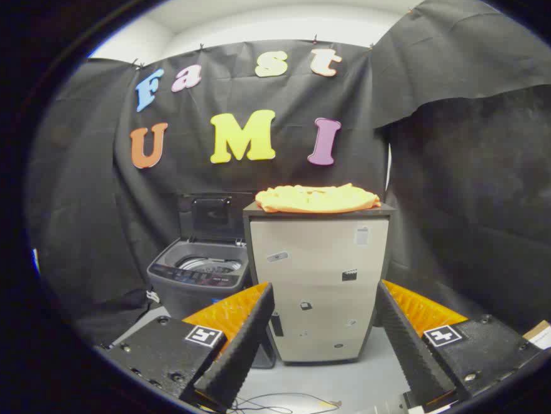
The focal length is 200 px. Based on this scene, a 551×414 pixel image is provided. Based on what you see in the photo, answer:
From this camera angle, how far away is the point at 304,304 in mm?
519

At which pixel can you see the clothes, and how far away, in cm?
(316,198), 53.4 cm

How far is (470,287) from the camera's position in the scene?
38.8 centimetres

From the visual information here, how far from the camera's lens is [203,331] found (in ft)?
0.244

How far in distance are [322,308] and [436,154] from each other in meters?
0.749

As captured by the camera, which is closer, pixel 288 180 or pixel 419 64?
pixel 419 64

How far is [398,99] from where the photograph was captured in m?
0.648

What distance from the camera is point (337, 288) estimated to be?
0.498 m

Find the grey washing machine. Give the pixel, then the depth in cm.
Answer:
[200, 278], 58.8 cm

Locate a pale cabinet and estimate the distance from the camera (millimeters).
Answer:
[320,285], 499 millimeters

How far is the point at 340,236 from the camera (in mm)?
458

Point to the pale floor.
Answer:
[323, 379]

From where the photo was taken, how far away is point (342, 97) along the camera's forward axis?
93.3cm

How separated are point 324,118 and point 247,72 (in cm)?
59.2

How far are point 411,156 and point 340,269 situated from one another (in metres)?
0.675

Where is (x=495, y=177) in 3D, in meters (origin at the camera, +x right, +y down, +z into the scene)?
(0.593, -0.097, 0.297)

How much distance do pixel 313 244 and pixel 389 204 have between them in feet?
2.425

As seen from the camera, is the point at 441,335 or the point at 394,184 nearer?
the point at 441,335

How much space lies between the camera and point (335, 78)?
918 mm

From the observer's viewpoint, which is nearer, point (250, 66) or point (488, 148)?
point (488, 148)

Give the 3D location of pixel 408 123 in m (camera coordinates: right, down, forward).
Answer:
(0.583, -0.452, 0.706)
